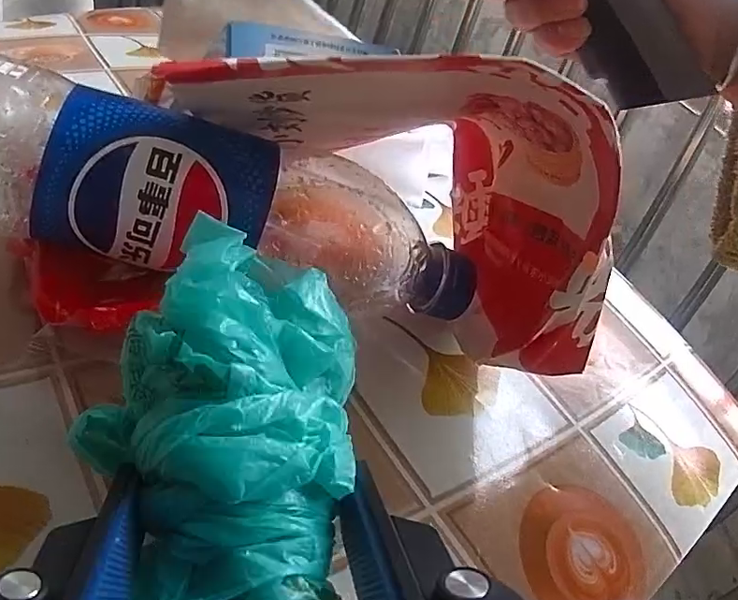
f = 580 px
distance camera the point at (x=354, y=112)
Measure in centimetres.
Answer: Approximately 18.1 cm.
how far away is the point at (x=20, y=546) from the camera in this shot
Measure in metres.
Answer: About 0.128 m.
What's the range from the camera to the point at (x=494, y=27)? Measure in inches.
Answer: Approximately 46.7 in.
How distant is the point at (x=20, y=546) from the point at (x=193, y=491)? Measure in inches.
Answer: Looks like 3.2 in.
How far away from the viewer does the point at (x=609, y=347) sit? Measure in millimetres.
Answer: I'd estimate 305 mm.
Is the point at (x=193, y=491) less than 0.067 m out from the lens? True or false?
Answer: False
